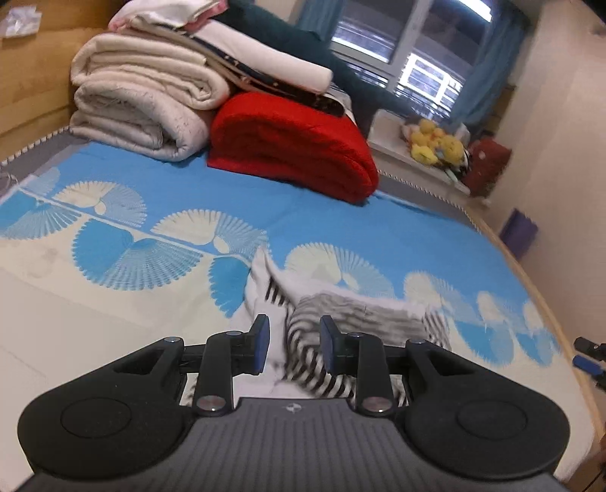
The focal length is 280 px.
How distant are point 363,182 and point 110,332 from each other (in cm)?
84.5

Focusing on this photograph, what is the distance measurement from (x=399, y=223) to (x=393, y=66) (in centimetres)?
162.4

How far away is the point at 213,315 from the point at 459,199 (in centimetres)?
159.9

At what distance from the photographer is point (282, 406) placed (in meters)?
0.058

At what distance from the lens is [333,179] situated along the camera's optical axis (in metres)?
0.919

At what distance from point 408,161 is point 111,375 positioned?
5.120ft

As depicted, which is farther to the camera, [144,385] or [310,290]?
[310,290]

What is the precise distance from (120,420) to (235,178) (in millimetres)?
866

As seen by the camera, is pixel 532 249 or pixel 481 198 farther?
pixel 481 198

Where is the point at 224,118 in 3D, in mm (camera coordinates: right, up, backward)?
(-227, 407, -764)

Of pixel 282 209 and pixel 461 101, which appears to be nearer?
pixel 282 209

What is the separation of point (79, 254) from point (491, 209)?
198.7 cm

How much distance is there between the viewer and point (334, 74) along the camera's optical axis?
90.2cm

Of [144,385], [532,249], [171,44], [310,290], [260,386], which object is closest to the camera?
[144,385]

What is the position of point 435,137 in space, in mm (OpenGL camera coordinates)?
(816, 686, -1441)

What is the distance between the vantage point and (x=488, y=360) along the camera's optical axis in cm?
54.8

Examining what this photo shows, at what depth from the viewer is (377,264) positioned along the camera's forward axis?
2.392ft

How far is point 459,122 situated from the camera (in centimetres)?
164.9

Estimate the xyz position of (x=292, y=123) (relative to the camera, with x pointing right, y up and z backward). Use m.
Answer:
(-0.021, 0.385, -0.782)

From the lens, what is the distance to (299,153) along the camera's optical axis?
33.35 inches

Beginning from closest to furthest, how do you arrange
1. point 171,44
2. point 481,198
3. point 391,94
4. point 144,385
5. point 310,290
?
point 144,385
point 310,290
point 171,44
point 391,94
point 481,198

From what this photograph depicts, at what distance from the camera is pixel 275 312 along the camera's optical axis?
47.6 cm

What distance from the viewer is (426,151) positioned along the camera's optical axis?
1.378m
